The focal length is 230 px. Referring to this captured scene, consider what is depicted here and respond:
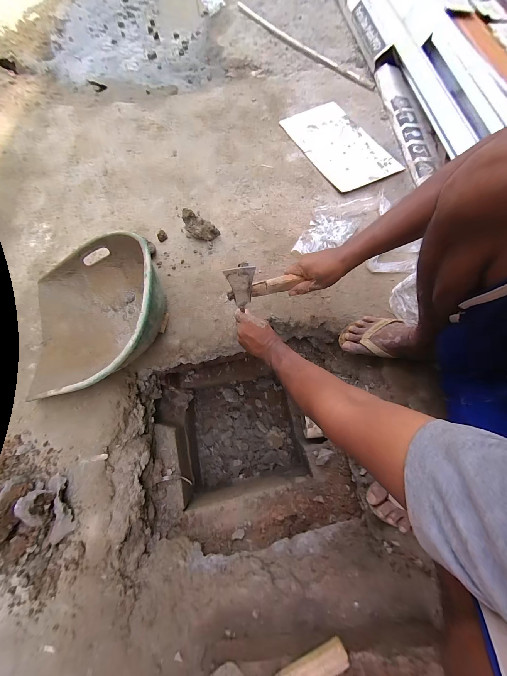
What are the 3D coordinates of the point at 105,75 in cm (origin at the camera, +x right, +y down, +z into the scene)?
(-69.4, -123.4, 110.3)

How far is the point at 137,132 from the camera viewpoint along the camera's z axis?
2.975 ft

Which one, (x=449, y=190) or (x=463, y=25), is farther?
(x=463, y=25)

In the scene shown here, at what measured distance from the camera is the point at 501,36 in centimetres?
95.3

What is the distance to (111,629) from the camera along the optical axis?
0.456 metres

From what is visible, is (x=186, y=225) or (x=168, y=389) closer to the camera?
(x=186, y=225)

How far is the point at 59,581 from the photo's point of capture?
475mm

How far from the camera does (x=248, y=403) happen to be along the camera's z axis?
3.245 feet

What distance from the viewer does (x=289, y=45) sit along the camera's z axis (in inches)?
42.64

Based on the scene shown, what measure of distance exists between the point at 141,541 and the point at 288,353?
1.879 feet

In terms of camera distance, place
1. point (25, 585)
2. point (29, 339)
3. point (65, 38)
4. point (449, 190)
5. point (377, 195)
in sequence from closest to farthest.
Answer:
1. point (449, 190)
2. point (25, 585)
3. point (29, 339)
4. point (377, 195)
5. point (65, 38)

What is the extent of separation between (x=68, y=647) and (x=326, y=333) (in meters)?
0.846

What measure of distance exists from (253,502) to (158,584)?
260 mm

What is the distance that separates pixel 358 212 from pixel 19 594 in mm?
1237

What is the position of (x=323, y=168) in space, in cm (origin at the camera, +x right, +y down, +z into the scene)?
(24.2, -58.2, 80.8)

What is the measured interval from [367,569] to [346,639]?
109mm

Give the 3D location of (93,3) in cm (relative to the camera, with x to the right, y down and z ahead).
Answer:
(-89.6, -186.9, 131.2)

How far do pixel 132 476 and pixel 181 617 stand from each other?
285mm

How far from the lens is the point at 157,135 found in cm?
89.8

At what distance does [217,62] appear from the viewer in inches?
43.17

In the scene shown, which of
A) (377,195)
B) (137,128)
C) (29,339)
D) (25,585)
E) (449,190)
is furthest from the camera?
(137,128)

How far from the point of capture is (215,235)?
0.713 meters

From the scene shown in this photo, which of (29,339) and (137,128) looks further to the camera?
(137,128)
